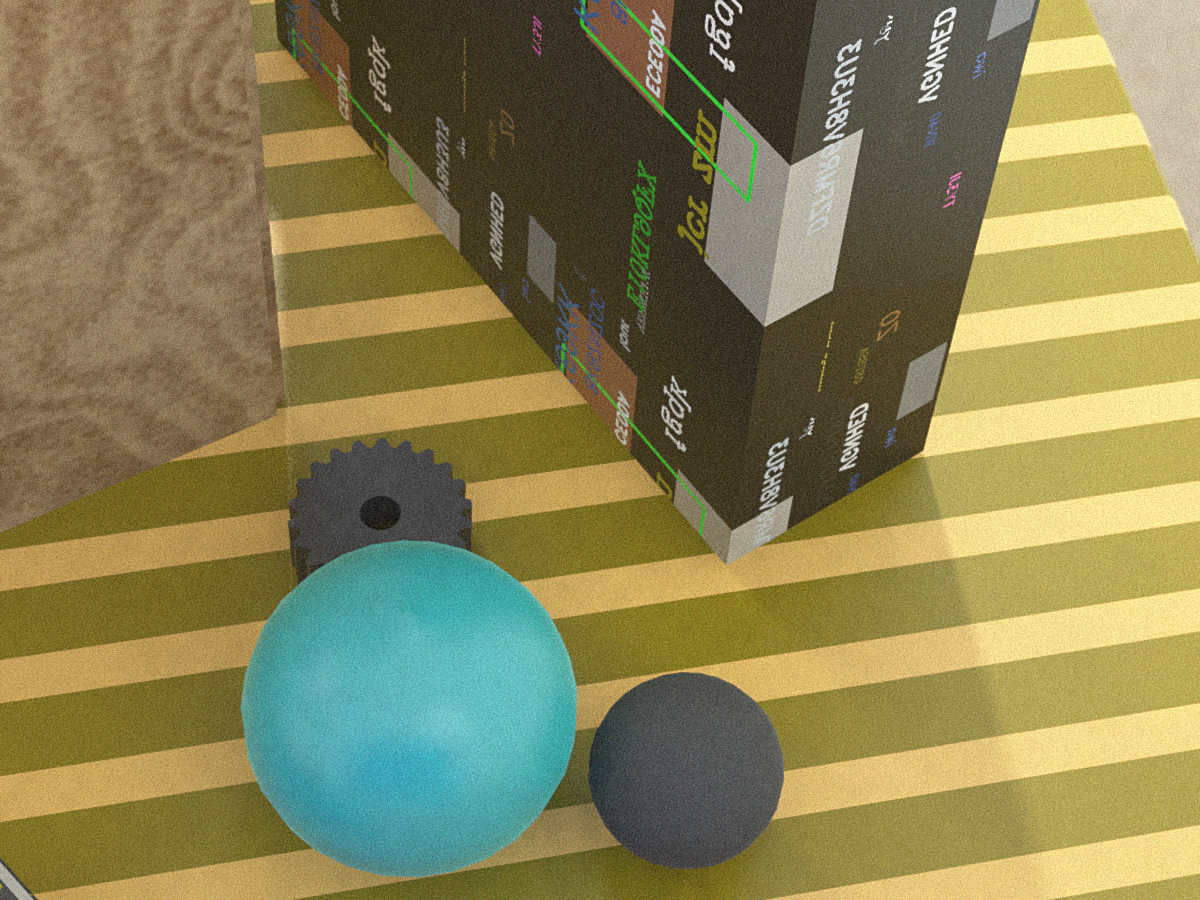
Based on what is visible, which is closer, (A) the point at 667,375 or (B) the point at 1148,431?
(A) the point at 667,375

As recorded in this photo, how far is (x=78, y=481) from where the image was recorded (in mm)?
575

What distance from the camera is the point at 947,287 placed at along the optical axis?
543 millimetres

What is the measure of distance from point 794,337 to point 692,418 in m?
0.045

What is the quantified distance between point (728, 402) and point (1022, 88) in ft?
0.577

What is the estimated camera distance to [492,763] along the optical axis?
0.487 m

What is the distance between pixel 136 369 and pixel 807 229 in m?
0.156

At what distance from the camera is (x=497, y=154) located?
0.578m

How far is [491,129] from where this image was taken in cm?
57.4

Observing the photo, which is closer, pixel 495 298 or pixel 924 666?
pixel 924 666

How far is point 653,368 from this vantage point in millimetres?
560

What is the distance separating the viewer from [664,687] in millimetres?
517

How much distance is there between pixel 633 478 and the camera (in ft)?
1.936

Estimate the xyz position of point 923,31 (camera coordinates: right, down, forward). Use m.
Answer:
(0.058, -0.075, 0.462)

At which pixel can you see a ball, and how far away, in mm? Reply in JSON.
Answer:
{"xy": [686, 770], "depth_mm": 505}

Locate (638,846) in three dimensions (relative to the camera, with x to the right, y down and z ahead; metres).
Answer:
(0.008, 0.079, 0.515)

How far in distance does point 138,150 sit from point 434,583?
103 mm

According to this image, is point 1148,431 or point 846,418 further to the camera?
point 1148,431
